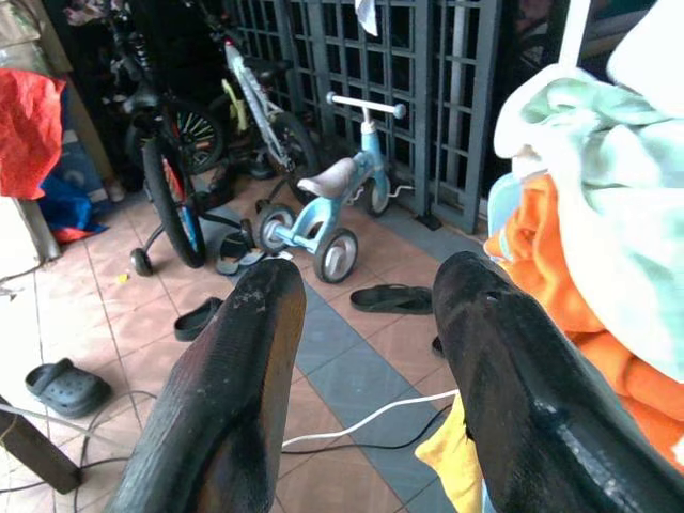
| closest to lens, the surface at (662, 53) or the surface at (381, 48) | The surface at (662, 53) |
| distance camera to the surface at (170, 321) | 4.2 ft |
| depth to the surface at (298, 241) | 4.6 ft |
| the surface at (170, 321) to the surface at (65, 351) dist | 1.0 ft |
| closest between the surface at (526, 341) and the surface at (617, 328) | The surface at (526, 341) |
